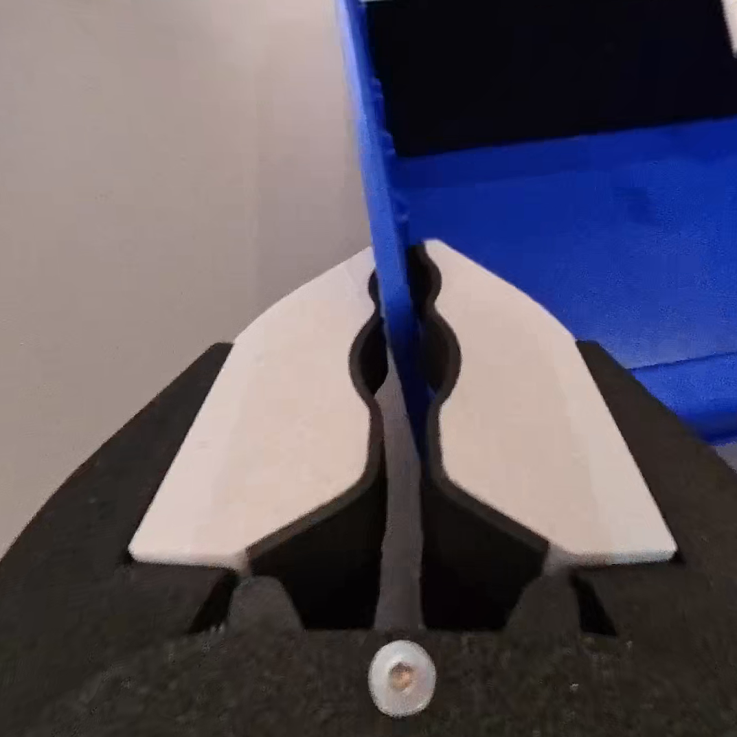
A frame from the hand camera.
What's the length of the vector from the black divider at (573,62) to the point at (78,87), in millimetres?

249 millimetres.

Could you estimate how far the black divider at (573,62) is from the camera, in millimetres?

196 millimetres.

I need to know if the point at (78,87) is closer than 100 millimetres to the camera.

Nope.

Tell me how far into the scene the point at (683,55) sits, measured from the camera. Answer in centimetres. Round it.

20 centimetres.

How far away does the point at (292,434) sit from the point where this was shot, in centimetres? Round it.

8 centimetres.

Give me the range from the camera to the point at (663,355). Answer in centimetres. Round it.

19 centimetres.

